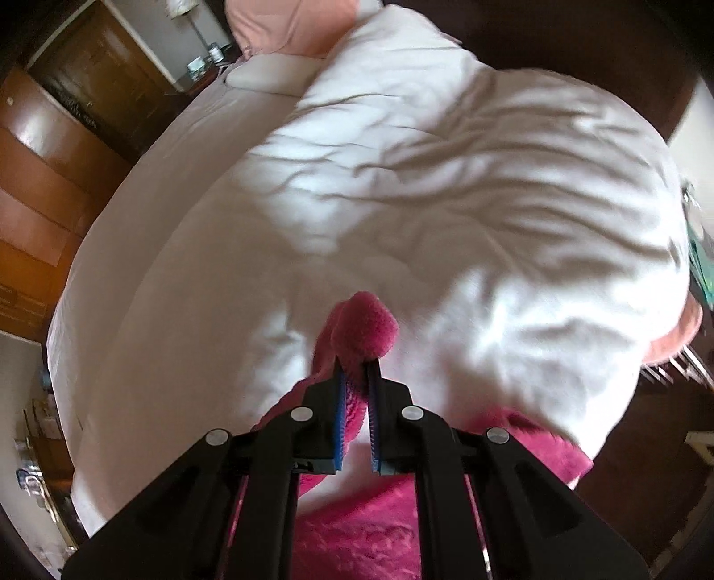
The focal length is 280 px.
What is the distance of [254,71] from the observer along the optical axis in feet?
2.402

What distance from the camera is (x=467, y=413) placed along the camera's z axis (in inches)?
8.90

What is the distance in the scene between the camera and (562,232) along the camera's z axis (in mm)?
230

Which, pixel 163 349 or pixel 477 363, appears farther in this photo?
pixel 163 349

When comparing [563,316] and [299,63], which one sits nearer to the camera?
[563,316]

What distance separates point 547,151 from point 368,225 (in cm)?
27.0

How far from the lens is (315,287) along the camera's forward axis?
0.337 m

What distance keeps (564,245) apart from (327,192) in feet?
1.034

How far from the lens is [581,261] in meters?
0.213

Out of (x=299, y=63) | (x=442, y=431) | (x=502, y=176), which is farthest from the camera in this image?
(x=299, y=63)

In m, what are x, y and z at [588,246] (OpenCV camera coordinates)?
(0.250, -0.052, 0.213)

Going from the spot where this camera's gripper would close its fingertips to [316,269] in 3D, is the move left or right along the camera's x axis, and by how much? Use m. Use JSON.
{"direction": "left", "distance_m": 0.049}

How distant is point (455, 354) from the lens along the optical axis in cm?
24.1

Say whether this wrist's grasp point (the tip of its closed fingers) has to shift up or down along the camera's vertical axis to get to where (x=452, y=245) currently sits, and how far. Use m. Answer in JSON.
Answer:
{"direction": "up", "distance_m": 0.092}

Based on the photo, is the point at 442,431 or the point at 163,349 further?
the point at 163,349

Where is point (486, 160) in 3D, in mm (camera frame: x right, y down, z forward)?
(173, -177, 302)

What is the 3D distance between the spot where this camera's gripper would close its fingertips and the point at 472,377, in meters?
0.155

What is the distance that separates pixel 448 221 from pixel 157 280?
0.473m

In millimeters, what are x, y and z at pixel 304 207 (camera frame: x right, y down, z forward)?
(-71, -126, 378)

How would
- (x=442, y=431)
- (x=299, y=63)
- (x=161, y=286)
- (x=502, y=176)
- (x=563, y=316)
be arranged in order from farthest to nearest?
1. (x=299, y=63)
2. (x=161, y=286)
3. (x=502, y=176)
4. (x=563, y=316)
5. (x=442, y=431)

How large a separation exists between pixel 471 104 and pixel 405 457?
0.504 metres

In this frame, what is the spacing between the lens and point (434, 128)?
37.9 cm

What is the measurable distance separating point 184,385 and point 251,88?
3.330ft

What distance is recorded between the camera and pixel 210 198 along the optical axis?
0.405 metres

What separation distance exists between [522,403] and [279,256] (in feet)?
1.103

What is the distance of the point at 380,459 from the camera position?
2.51 inches

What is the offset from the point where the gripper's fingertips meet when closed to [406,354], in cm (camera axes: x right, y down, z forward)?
(4.8, 1.9, 12.8)
